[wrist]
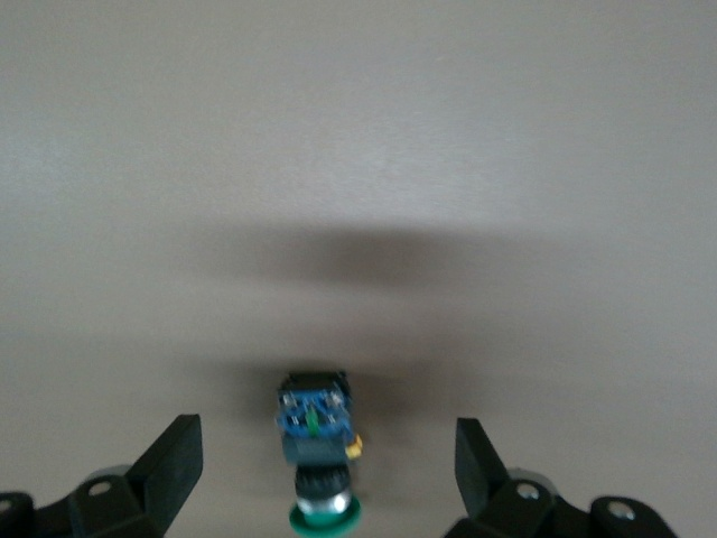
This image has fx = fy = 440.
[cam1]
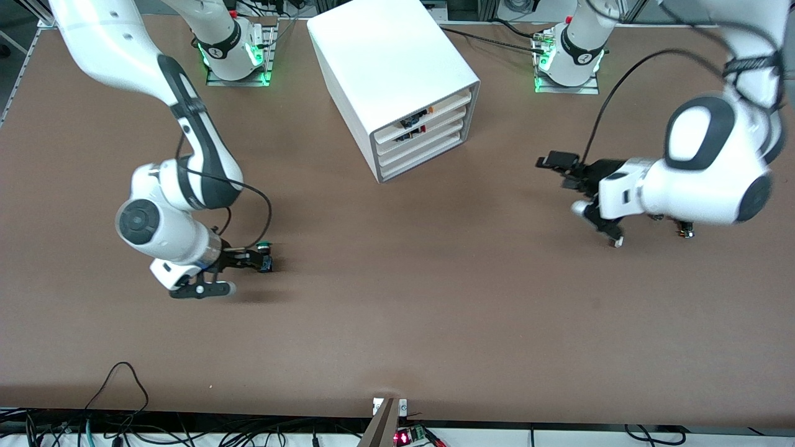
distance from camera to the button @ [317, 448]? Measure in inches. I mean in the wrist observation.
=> 8.4 in
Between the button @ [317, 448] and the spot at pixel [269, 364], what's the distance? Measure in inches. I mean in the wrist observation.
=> 2.1 in
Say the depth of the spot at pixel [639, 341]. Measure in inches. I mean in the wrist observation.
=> 8.9 in
